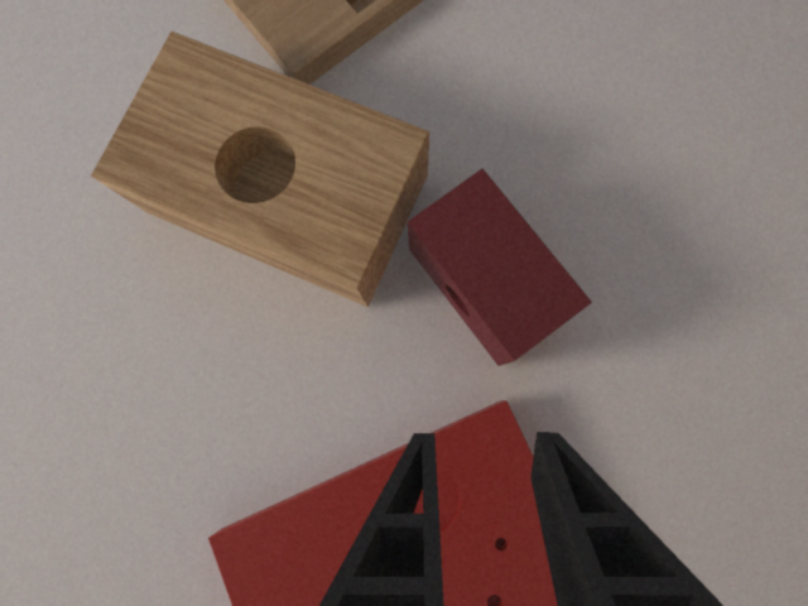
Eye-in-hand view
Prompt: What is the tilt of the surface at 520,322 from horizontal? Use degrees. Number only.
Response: 0

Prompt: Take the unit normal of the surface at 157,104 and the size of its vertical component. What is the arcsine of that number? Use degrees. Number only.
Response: 90

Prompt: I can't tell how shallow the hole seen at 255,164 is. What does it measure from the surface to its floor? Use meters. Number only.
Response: 0.02

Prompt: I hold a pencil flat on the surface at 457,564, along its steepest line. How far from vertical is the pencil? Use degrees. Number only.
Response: 90

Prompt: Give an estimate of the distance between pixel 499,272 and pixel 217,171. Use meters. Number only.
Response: 0.11

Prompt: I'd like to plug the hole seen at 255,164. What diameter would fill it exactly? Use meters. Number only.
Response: 0.03

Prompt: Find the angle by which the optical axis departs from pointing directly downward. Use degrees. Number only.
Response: 10

